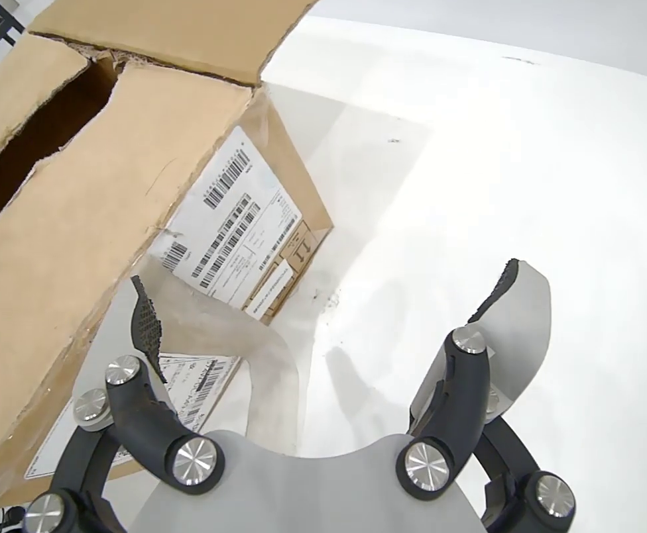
> Depth comparison between the surface at column 415, row 176 and the shipping label at column 241, row 218: which is farther?
the surface at column 415, row 176
> The surface at column 570, row 198 or the surface at column 446, row 92, which one's closer?
the surface at column 570, row 198
> How far does the surface at column 358, row 342 lie from the point of view of this shot? No need to be exact. Say it as you would aloud.
twenty-seven centimetres
> Say the depth of the surface at column 400, row 407. No need to be exact. Say it as you would aloud.
twenty-four centimetres
